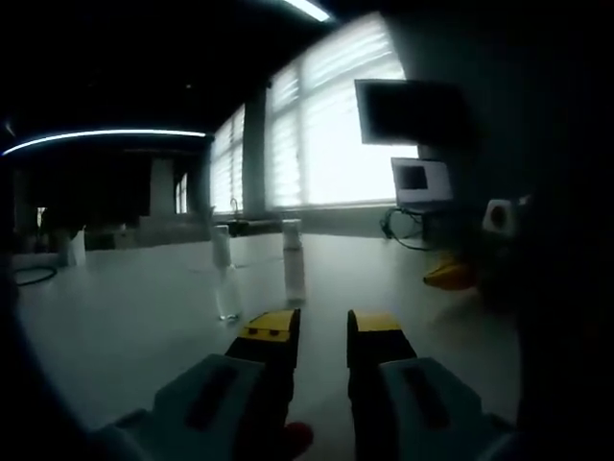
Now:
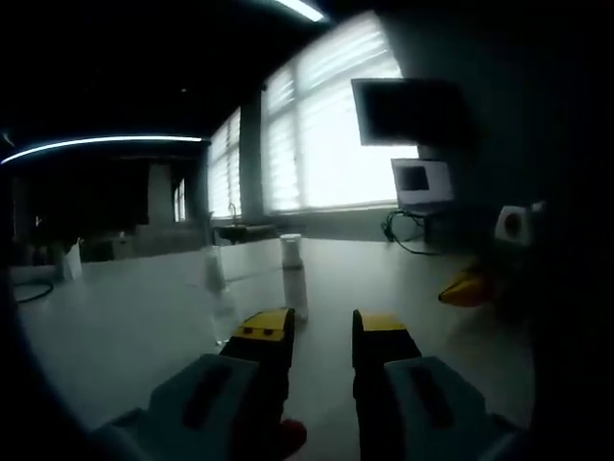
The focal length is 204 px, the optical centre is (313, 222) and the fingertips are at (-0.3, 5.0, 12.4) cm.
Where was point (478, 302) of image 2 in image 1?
[463, 286]
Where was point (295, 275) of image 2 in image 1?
[294, 256]
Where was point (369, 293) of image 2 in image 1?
[367, 288]
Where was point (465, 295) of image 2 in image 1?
[450, 278]
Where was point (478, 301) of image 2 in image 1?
[464, 285]
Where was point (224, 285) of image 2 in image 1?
[232, 263]
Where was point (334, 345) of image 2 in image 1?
[330, 338]
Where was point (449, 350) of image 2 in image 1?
[440, 335]
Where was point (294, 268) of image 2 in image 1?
[293, 249]
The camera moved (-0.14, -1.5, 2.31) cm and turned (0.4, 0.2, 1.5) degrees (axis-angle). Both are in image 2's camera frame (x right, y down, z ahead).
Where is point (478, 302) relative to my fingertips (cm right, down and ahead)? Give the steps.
Match in image 1: (463, 286)
Lens distortion: too large to triangulate
Depth ≈ 14.8 cm
Right of the camera ≈ 17.2 cm
Down from the camera ≈ 8.3 cm
From the fingertips = (right, down, depth) − fingertips = (17.2, 8.3, 14.8) − (-0.3, 5.0, 12.4) = (17.5, 3.3, 2.4) cm
Is that point where the fingertips would close? no
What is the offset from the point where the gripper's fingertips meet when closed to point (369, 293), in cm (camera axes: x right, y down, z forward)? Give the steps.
Match in image 1: (367, 288)
Lens distortion: too large to triangulate
Depth ≈ 34.4 cm
Right of the camera ≈ 10.2 cm
Down from the camera ≈ 12.9 cm
From the fingertips = (right, down, depth) − fingertips = (10.2, 12.9, 34.4) − (-0.3, 5.0, 12.4) = (10.5, 7.9, 22.0) cm
Is that point where the fingertips would close? no
